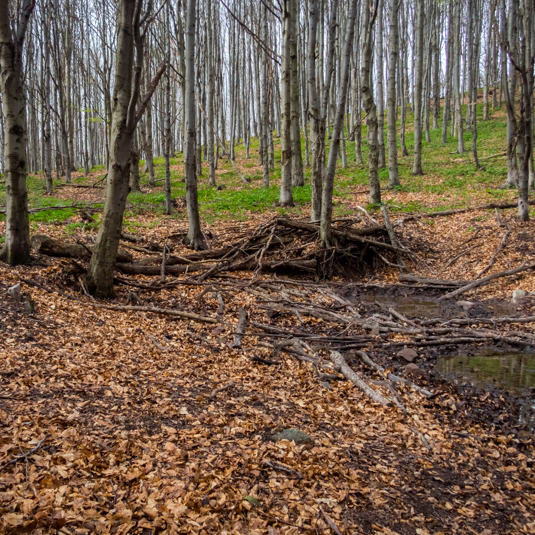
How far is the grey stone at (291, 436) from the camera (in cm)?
382.2
